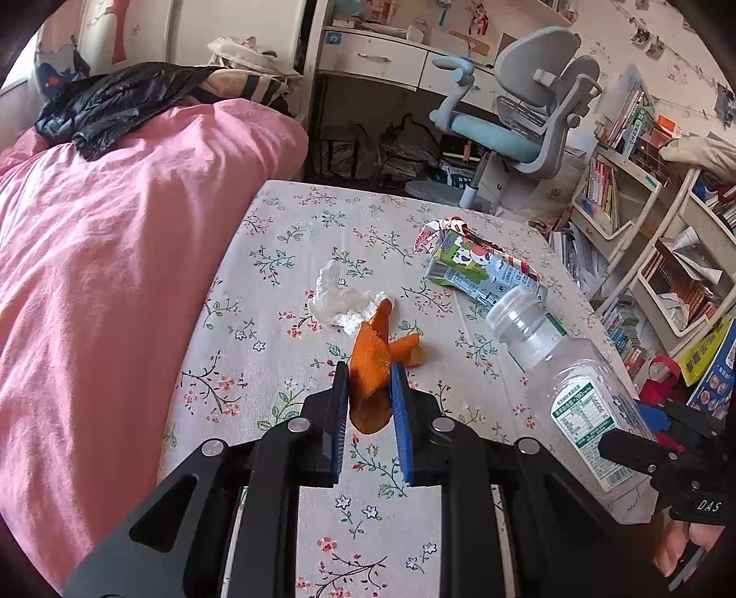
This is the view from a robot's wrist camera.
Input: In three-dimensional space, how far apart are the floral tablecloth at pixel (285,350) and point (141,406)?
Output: 12 cm
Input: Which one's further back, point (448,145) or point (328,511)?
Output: point (448,145)
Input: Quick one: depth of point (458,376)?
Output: 22 cm
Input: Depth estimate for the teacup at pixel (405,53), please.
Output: I'd need a view that shows the teacup, and this one doesn't.
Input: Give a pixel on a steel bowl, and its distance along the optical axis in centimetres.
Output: I don't see a steel bowl.
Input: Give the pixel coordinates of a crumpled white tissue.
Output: (338,301)
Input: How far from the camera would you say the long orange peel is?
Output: 13 cm
